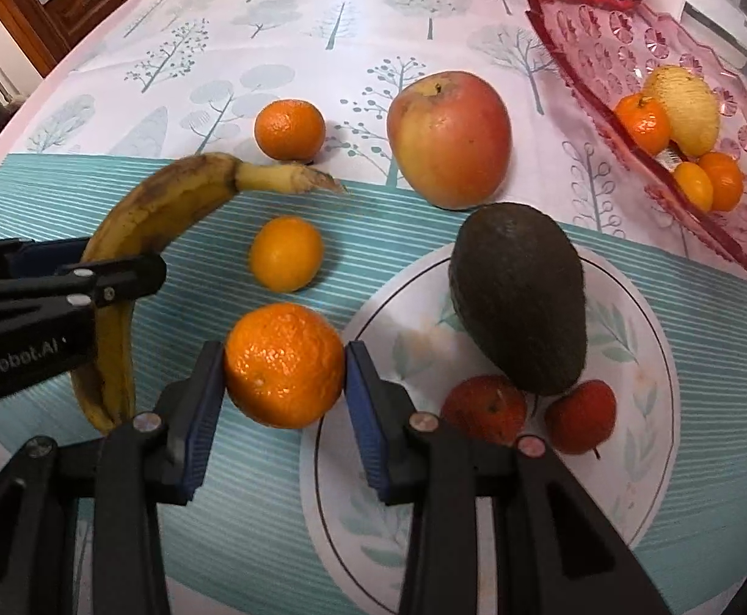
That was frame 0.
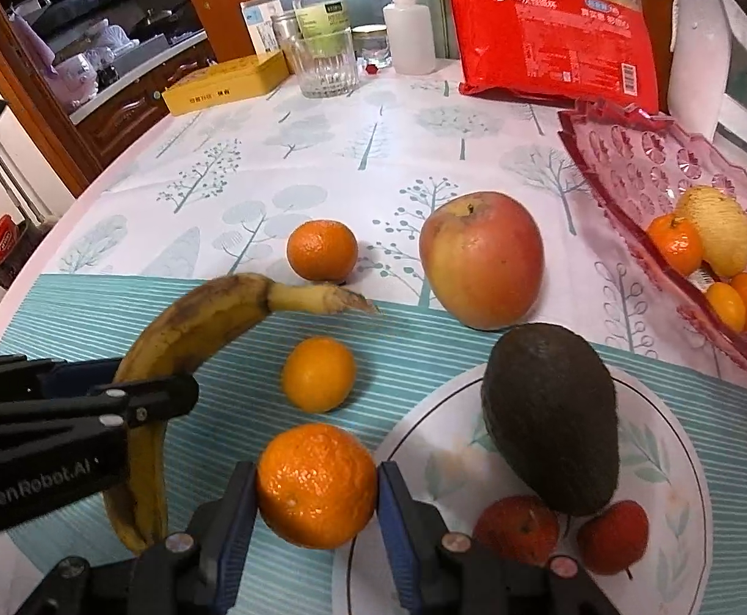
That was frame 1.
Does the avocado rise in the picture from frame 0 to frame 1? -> no
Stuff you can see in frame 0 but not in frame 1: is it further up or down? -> down
